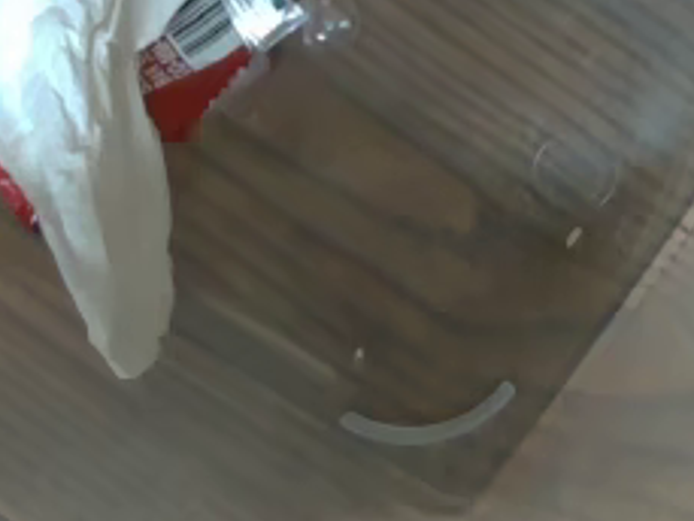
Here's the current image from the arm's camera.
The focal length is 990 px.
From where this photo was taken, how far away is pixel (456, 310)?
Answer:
0.22 meters
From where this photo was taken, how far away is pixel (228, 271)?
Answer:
0.22 meters
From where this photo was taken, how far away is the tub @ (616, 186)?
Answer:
0.21 meters
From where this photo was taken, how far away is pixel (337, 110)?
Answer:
0.21 meters
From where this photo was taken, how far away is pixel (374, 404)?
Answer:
0.22 meters
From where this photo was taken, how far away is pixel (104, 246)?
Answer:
0.17 meters
